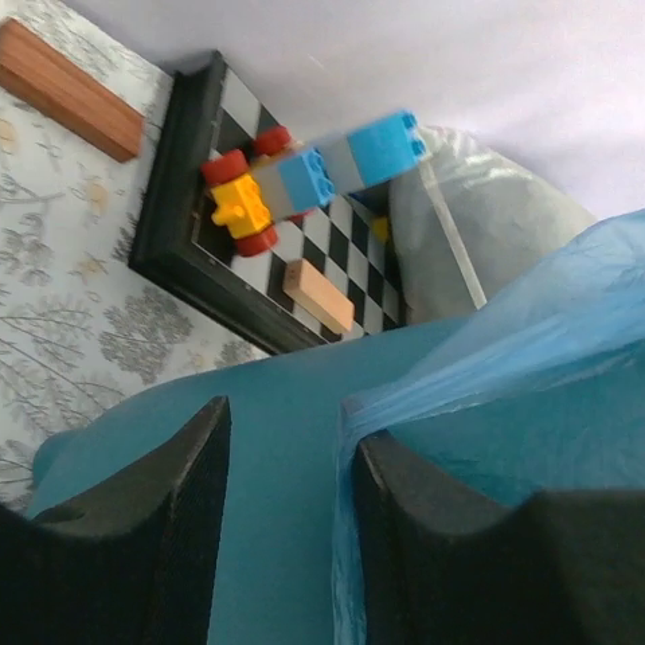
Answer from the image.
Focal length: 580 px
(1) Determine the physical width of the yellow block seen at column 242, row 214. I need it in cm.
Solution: 3.1
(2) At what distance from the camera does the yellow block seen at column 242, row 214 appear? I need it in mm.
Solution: 338
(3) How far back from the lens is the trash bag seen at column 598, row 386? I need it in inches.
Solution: 4.9
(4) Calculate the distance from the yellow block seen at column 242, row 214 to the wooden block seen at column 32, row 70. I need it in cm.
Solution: 12.9
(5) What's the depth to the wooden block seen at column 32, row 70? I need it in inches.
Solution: 11.3
